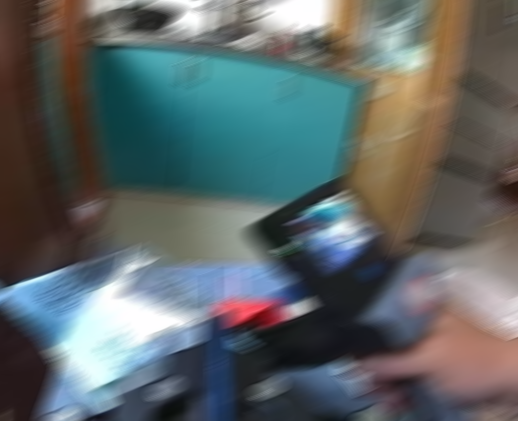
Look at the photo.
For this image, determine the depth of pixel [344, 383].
0.30 m
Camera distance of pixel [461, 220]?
1.81 m
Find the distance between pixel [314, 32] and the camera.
1.73 m
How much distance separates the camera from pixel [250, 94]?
1.48 m
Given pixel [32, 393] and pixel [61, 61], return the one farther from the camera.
pixel [61, 61]
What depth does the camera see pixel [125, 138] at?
1.44 m
